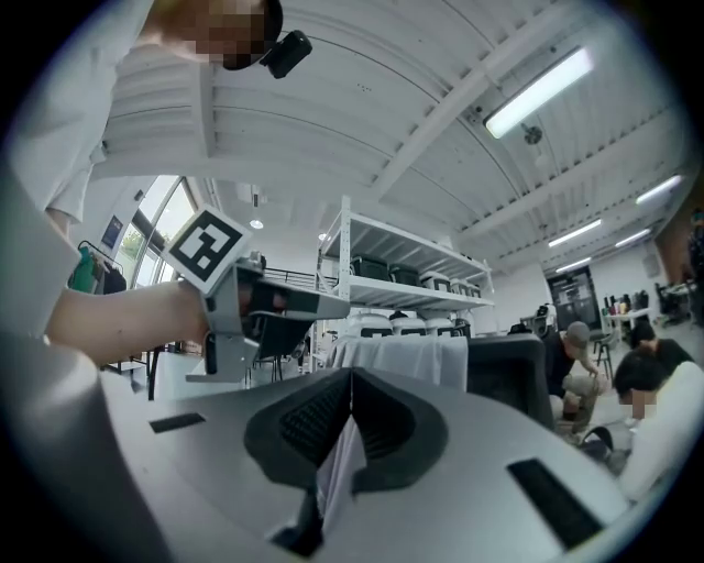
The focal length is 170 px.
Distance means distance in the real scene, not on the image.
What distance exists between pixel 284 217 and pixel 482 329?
24.620 ft

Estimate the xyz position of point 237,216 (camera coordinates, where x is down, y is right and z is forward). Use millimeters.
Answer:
(-2469, -4371, 5333)

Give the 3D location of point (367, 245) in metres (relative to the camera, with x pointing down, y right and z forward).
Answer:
(-0.292, 0.129, 1.348)

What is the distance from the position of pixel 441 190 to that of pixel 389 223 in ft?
2.758

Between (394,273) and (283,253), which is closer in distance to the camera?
(394,273)

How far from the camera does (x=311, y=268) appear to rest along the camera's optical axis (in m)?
6.463

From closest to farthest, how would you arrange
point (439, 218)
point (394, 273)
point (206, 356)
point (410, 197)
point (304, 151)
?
1. point (206, 356)
2. point (394, 273)
3. point (304, 151)
4. point (410, 197)
5. point (439, 218)

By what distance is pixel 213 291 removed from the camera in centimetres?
10.8

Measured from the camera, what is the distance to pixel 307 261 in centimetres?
648.5

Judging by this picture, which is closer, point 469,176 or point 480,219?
point 469,176

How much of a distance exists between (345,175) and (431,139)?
1.017 meters

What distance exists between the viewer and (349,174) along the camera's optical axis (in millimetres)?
1758

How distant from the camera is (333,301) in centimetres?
17.5

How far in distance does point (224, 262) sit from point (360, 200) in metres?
1.979

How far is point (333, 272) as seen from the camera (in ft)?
21.272

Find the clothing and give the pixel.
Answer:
(397, 357)

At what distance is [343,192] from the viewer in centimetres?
176.6

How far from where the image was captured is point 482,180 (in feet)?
5.325
